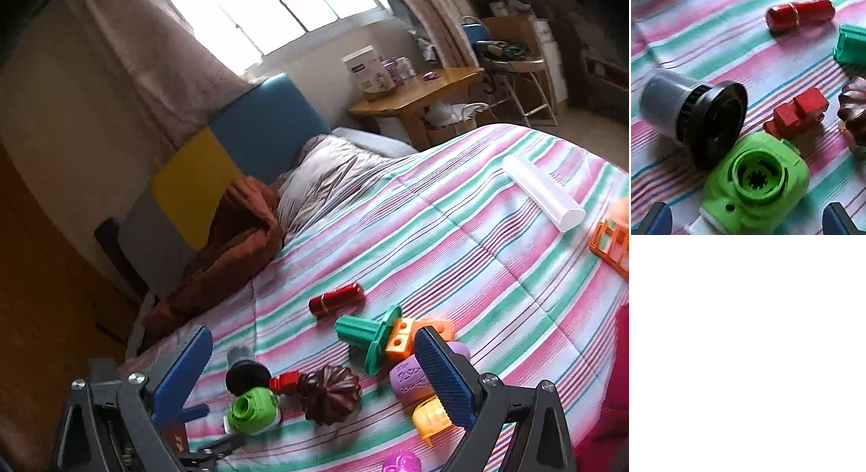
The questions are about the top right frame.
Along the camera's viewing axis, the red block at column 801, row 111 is 167 mm out.
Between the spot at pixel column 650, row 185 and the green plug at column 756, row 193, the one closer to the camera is the green plug at column 756, row 193.
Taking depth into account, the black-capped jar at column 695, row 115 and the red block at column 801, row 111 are 68 mm apart.
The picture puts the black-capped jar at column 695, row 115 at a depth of 144 mm.
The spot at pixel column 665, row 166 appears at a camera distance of 172 mm.
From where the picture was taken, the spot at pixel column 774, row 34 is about 238 mm away.
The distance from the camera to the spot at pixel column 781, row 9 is 224 mm.
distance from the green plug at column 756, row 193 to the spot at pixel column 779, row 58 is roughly 132 mm
